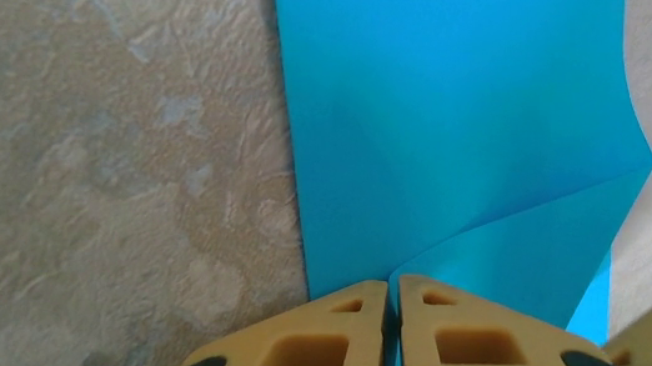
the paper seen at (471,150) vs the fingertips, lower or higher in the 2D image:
Higher
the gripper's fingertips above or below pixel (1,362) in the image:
Above
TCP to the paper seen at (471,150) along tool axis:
0.02 m
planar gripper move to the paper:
Right: 0.02 m, then up: 0.02 m
